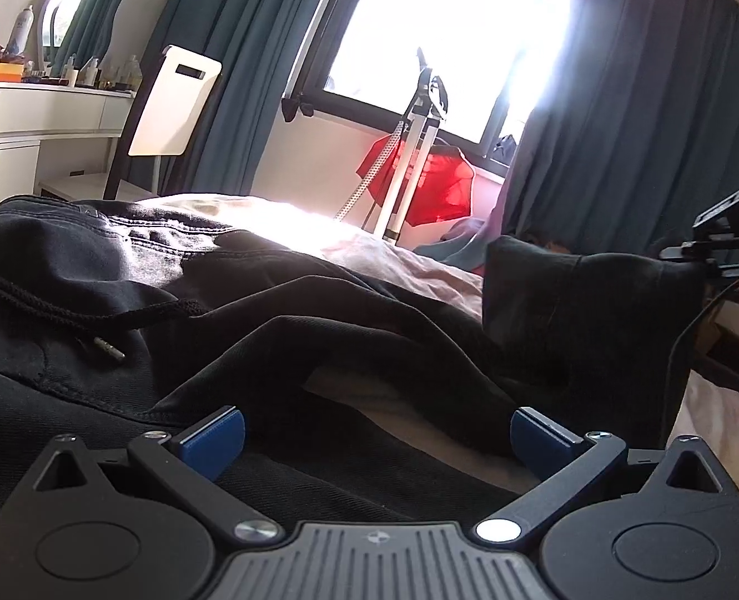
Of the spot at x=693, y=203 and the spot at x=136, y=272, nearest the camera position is the spot at x=136, y=272.
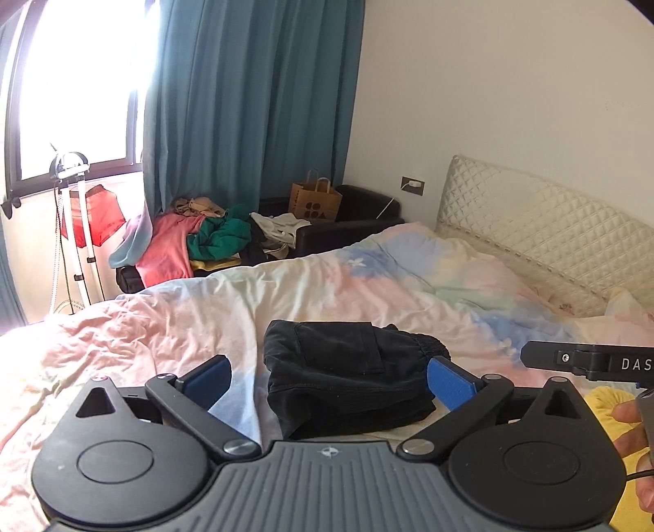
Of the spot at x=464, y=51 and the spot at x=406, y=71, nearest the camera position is the spot at x=464, y=51.
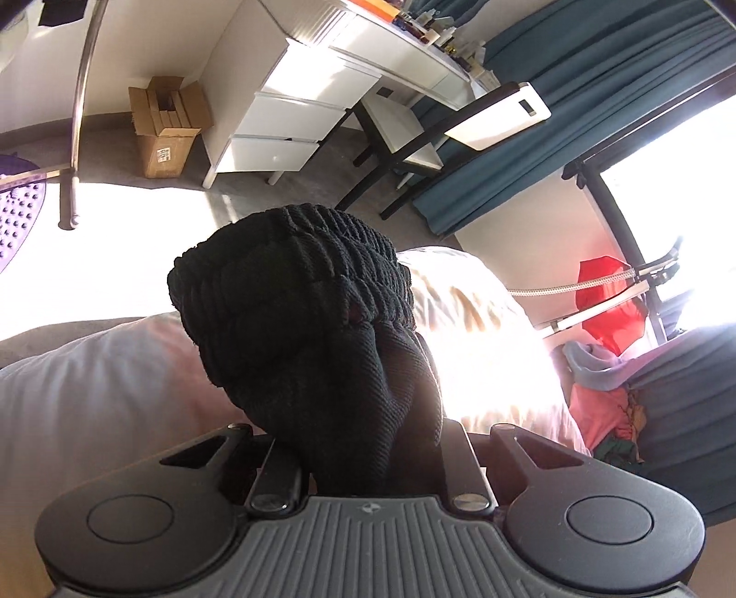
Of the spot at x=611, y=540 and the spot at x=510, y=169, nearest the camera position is the spot at x=611, y=540.
